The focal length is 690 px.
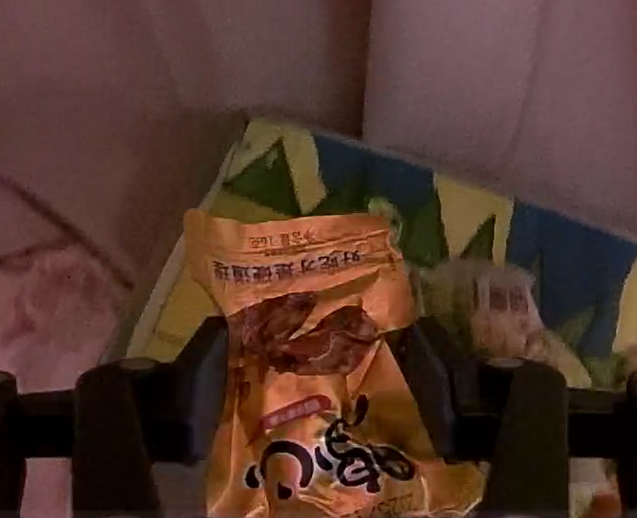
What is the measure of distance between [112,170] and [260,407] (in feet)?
0.795

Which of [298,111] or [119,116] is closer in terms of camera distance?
[119,116]

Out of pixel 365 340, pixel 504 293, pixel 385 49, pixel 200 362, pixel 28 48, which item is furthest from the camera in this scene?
pixel 385 49

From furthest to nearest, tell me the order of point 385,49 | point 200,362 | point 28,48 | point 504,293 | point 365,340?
point 385,49
point 504,293
point 28,48
point 365,340
point 200,362

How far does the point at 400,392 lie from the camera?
0.464ft

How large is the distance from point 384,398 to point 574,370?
0.793 ft

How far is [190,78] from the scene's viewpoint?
14.42 inches

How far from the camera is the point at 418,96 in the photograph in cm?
38.4

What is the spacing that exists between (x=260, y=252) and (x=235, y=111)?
25.0 centimetres

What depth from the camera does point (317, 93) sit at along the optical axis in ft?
1.295

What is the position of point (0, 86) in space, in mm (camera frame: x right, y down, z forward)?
(-153, -79, 295)

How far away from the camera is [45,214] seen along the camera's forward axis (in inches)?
12.32

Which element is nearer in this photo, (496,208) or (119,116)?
(119,116)

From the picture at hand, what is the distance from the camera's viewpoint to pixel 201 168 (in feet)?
1.202

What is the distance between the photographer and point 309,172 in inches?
15.80

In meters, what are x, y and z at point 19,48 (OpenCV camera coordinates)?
(-0.140, -0.095, 0.286)

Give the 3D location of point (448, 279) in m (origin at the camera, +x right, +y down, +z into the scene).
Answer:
(0.066, 0.011, 0.343)

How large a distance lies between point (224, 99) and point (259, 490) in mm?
292

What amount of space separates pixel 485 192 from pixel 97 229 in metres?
0.232

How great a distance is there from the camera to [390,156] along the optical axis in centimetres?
40.6

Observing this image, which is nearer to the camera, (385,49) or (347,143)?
(385,49)

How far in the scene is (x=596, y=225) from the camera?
0.420 m
